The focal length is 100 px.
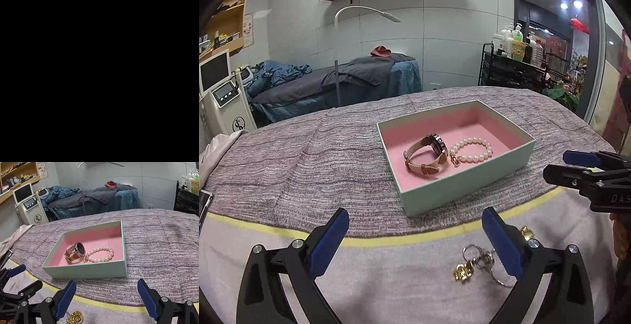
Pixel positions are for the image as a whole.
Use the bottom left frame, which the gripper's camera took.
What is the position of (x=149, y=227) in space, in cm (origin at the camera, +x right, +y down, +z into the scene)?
(15.4, -5.1, 26.6)

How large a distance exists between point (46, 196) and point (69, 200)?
2.901 feet

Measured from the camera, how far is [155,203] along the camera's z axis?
104.6 centimetres

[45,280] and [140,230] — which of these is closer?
[45,280]

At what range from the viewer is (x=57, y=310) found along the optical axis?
5.9cm

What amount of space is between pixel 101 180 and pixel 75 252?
1.609 meters

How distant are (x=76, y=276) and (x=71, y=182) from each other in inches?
93.45

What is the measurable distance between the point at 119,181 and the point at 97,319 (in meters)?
1.558

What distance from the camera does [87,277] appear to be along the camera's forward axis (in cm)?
19.1

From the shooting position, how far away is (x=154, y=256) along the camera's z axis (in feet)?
0.605

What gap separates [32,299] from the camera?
174mm

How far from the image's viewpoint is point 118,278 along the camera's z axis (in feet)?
0.574

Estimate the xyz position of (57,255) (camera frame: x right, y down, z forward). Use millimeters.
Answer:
(-127, 34, 263)

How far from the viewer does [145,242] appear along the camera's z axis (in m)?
0.229

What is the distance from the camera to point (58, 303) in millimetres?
65

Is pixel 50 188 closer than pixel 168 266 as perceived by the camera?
No

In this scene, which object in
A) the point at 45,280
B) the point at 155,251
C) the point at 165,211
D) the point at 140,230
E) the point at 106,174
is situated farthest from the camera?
the point at 106,174
